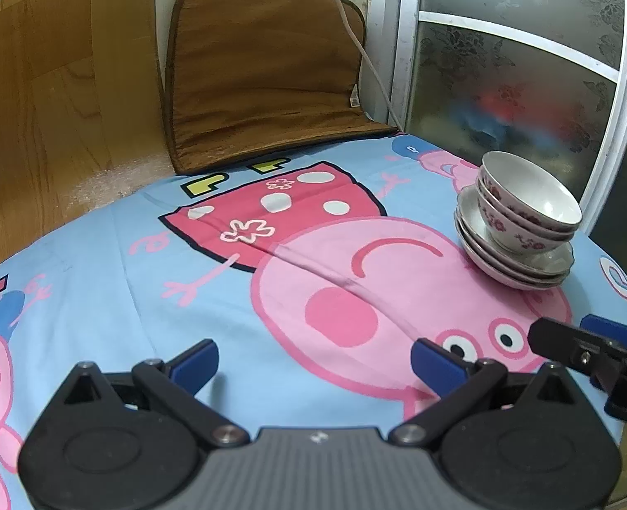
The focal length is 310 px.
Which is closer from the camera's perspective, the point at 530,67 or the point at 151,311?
the point at 151,311

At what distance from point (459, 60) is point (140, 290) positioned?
23.82 inches

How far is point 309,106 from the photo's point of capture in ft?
1.617

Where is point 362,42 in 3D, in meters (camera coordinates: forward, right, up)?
(0.504, 0.095, 0.427)

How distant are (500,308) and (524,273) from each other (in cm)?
3.1

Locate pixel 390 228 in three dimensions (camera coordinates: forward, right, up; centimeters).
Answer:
(25.3, 6.5, 2.3)

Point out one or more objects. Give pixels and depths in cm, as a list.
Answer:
- blue cartoon sheet (105, 275): 20.6 cm
- brown cushion (266, 73): 40.8 cm

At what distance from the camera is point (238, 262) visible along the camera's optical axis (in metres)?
0.219

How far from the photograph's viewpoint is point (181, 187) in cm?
32.4

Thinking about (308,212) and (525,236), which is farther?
(308,212)

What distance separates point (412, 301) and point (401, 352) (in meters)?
0.042

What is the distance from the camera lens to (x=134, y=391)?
0.076 m

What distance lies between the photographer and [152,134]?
36.6cm

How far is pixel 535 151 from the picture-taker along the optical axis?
41.3 centimetres

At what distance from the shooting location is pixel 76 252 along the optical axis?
23.1 centimetres

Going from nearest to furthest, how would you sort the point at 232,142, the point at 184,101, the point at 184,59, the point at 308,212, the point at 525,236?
the point at 525,236
the point at 308,212
the point at 184,59
the point at 184,101
the point at 232,142

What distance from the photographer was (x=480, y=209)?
0.204 metres

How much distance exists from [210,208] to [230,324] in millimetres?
140
